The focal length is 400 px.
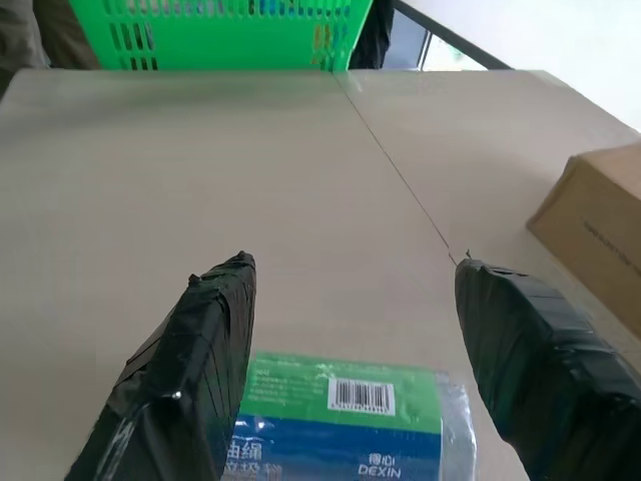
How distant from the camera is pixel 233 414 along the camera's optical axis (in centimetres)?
7.6

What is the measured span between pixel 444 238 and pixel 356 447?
0.661ft

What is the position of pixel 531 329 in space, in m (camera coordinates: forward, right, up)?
(0.066, 0.037, -0.015)

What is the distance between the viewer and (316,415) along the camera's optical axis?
16.6 cm

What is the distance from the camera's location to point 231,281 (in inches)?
3.21

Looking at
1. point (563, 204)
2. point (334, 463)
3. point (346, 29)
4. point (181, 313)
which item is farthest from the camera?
point (346, 29)

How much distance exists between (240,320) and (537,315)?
56mm

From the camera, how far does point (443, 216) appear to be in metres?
0.340

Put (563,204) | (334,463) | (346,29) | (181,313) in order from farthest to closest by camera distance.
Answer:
(346,29)
(563,204)
(334,463)
(181,313)

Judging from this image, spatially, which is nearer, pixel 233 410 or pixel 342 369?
pixel 233 410

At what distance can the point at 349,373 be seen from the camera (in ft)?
0.593

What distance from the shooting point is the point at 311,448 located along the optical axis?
0.162m

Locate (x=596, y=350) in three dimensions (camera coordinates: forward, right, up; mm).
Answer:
(59, 43, -17)

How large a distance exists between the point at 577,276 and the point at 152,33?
0.503 m

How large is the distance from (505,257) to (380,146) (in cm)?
16.5

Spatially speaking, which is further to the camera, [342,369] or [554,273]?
[554,273]

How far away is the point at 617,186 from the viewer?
0.916 feet

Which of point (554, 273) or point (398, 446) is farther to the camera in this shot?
point (554, 273)

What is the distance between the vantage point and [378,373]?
0.599 ft

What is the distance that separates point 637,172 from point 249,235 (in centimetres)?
29.0

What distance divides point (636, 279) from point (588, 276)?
3.2cm

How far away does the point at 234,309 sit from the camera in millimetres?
78

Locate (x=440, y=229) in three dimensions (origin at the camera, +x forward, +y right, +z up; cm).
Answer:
(32.8, 10.4, 0.8)
